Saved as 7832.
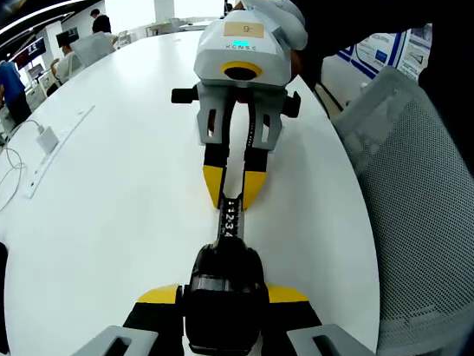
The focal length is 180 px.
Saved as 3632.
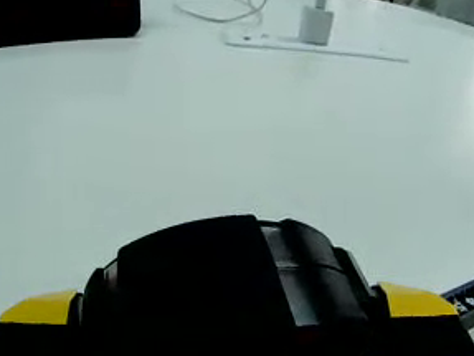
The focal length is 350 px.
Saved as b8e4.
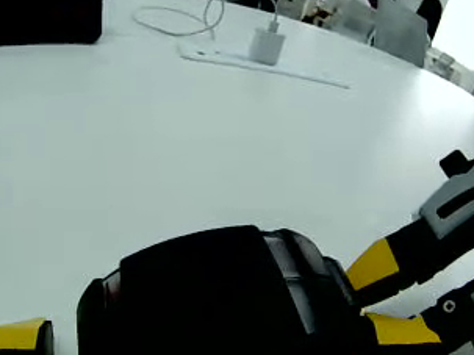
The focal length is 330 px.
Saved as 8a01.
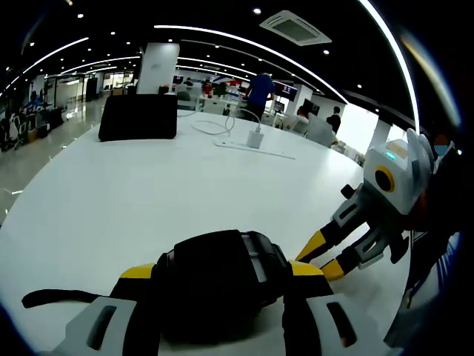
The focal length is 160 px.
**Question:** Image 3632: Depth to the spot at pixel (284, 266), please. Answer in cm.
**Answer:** The depth is 8 cm.

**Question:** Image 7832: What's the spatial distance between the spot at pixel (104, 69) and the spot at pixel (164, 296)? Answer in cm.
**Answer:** It's about 102 cm.

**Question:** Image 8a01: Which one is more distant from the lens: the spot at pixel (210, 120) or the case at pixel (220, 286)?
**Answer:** I think the spot at pixel (210, 120).

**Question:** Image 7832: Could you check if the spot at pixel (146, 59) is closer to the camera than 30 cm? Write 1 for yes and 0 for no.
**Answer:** 0

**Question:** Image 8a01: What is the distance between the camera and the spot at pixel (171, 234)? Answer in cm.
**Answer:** Roughly 16 cm.

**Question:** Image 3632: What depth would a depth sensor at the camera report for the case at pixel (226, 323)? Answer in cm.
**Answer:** It's 6 cm away.

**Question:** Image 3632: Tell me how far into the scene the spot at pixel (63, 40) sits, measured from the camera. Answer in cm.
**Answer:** 37 cm from the camera.

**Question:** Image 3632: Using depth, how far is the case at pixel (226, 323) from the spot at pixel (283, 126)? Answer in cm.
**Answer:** roughly 23 cm

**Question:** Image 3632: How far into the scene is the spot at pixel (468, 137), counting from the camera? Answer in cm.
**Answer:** It's 32 cm away.

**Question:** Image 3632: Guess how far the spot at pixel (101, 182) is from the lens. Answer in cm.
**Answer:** I'd estimate 21 cm.

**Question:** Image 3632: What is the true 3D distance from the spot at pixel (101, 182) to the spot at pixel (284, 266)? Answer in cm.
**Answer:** Estimated: 16 cm.

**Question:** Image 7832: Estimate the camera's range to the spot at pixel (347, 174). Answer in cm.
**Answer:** 26 cm from the camera.

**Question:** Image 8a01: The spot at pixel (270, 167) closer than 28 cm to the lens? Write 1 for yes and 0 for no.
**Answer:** 0

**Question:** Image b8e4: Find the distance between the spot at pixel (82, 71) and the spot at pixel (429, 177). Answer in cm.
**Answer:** It's about 41 cm.

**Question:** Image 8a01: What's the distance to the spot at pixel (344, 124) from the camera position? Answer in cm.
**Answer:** Looks like 441 cm.

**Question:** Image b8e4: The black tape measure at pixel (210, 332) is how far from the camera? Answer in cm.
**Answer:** 6 cm or so.

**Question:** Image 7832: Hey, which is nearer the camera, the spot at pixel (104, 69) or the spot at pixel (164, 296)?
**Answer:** The closer one is the spot at pixel (164, 296).

